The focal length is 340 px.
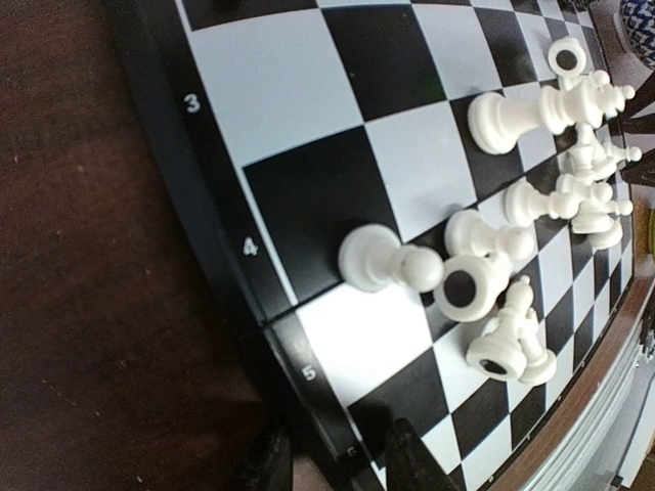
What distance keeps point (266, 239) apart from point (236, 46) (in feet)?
0.15

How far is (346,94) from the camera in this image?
8.0 centimetres

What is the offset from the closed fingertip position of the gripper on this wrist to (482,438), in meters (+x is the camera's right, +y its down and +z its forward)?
(0.059, 0.022, 0.026)

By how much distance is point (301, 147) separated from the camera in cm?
7.6

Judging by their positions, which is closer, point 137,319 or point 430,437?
point 137,319

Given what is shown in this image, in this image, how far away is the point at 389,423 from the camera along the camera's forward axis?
0.10 meters

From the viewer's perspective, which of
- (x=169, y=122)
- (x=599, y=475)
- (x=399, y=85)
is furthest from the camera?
(x=599, y=475)

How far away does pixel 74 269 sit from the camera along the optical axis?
64mm

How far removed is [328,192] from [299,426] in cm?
6.0

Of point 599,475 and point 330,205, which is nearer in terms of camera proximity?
point 330,205

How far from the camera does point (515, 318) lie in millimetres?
99

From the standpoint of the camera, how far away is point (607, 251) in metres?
0.17

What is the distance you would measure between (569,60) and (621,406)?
0.45 metres

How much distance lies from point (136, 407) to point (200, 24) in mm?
94

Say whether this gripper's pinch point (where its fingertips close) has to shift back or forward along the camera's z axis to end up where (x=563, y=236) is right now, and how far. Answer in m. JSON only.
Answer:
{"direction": "forward", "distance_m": 0.040}

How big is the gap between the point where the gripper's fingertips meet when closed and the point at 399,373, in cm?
2.6

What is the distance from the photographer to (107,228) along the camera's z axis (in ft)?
0.22

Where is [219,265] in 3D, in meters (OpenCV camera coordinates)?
(-0.025, 0.002, 0.070)

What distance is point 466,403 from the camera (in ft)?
0.36

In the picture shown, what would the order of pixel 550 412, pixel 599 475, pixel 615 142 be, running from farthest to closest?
pixel 599 475 → pixel 615 142 → pixel 550 412

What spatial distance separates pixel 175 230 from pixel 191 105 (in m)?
0.03

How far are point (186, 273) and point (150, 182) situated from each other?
0.02 meters

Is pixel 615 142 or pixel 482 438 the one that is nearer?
pixel 482 438

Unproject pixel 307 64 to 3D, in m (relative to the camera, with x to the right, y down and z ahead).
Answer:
(-0.007, -0.046, 0.074)

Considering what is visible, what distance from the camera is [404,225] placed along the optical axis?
0.09 meters

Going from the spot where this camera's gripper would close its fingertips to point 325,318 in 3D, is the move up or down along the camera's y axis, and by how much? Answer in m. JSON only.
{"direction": "up", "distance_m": 0.038}

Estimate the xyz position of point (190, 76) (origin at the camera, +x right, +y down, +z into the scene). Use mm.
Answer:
(-31, -38, 62)
